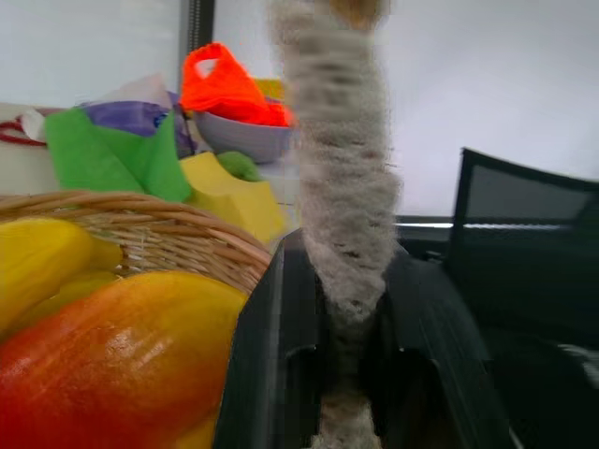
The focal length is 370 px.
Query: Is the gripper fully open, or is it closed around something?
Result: Closed around something
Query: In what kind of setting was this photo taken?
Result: The photo shows an indoor setting with a pale wall, a wicker basket of fruit and assorted colorful items.
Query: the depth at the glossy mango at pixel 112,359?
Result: approximately 10.3 cm
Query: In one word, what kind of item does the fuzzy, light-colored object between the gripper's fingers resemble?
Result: Rope
